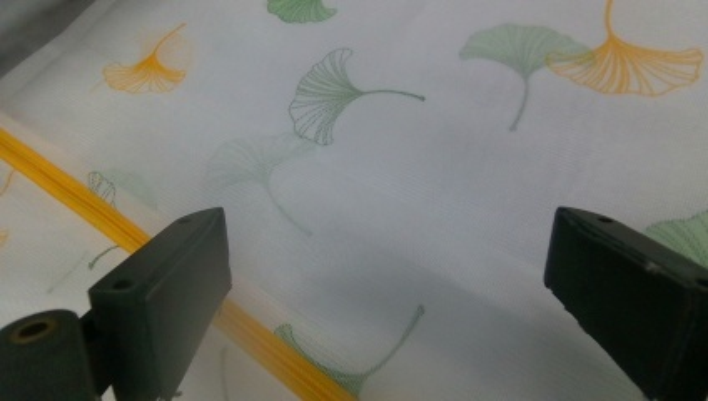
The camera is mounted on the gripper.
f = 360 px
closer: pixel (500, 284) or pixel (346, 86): pixel (500, 284)
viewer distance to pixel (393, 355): 119 mm
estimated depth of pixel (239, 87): 184 mm
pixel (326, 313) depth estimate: 129 mm
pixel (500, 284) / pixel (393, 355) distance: 43 mm
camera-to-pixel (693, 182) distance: 125 mm
